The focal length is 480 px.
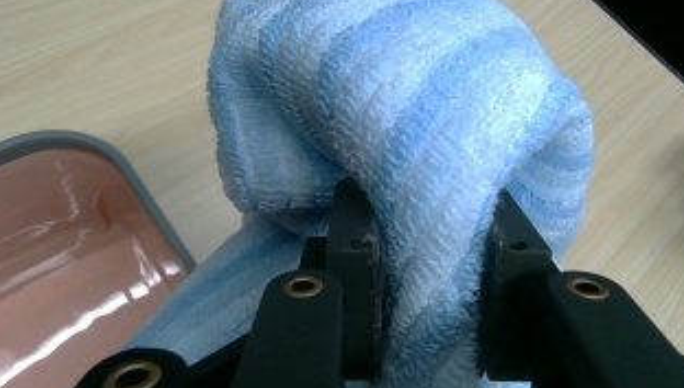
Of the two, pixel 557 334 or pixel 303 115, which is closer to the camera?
pixel 557 334

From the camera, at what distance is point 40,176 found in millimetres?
245

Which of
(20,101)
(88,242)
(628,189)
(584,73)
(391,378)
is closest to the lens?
(391,378)

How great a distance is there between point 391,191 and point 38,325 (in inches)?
10.68

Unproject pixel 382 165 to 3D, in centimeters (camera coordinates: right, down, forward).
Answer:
(0.7, -0.5, 8.4)

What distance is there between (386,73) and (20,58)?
360 mm

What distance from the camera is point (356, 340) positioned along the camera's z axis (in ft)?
0.261

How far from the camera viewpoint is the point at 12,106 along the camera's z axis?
330mm

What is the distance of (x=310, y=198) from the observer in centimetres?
10.7

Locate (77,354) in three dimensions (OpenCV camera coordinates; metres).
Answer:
(-0.146, 0.089, 0.274)

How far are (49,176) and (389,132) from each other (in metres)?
0.226

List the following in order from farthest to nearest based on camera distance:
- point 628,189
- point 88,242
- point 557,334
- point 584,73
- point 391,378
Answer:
point 584,73
point 628,189
point 88,242
point 391,378
point 557,334

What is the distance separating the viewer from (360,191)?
0.095 m

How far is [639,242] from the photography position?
383mm

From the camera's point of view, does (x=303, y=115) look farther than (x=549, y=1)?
No

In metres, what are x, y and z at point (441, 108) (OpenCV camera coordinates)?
(0.018, -0.015, 0.084)

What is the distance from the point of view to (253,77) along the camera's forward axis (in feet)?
0.333

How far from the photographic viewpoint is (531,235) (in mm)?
78

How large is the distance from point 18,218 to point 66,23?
0.182 m

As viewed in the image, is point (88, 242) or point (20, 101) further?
point (20, 101)

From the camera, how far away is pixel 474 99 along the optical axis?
84 millimetres

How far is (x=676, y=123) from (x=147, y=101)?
1.626 ft

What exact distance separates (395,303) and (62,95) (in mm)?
340
